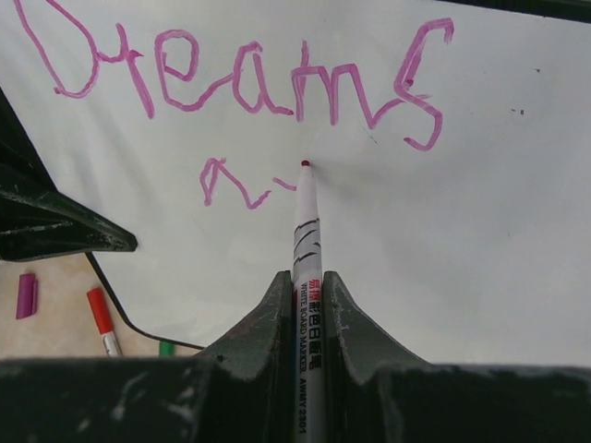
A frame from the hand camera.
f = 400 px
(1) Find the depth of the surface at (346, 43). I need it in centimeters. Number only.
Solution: 13.4
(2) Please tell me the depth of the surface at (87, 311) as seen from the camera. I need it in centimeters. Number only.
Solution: 38.2
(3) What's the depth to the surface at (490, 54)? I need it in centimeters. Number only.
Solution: 12.5
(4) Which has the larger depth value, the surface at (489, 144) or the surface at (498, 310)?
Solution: surface at (498, 310)
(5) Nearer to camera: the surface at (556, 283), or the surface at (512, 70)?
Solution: surface at (512, 70)
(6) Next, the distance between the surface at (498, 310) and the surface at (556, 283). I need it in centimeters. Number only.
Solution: 3.8
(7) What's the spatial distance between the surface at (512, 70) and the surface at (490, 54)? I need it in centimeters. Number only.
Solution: 0.9
